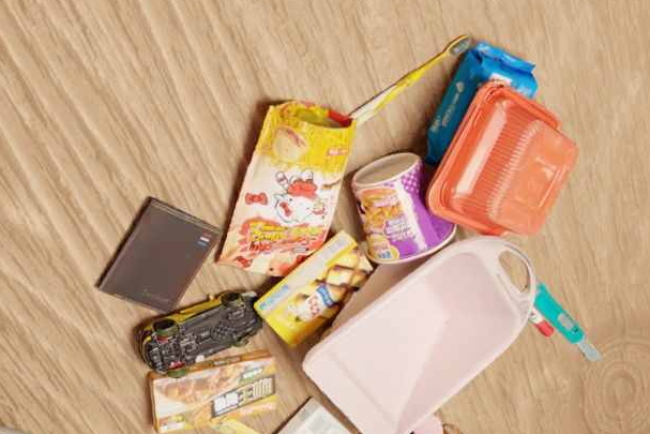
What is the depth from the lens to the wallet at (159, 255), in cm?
110.1
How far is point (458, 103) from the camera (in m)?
1.122
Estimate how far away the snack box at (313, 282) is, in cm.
117.0
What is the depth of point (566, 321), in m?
1.371
